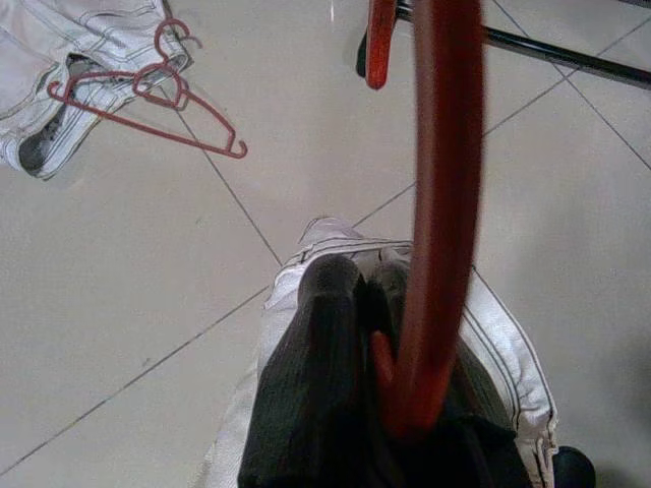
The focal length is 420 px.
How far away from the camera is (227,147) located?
0.680 m

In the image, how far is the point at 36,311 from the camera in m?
0.676

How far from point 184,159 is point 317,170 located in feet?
0.739

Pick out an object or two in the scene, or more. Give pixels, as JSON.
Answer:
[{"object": "red hanger", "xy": [437, 203]}]

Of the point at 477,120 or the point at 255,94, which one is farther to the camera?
the point at 255,94

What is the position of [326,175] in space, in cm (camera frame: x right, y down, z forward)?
(-0.4, -10.6, 65.4)

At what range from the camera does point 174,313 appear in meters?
0.648

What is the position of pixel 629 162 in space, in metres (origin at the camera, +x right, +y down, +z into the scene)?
(0.448, -0.120, 0.614)

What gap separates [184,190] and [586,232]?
2.046 ft

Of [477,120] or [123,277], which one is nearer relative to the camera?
[477,120]

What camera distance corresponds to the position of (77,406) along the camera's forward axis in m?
0.643

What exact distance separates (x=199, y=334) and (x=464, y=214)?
641 mm

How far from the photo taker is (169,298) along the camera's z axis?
65.3cm

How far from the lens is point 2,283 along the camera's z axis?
0.691 metres

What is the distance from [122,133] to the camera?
2.320ft

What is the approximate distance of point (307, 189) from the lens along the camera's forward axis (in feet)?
2.144

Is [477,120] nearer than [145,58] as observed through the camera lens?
Yes

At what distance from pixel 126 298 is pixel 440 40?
70.8cm
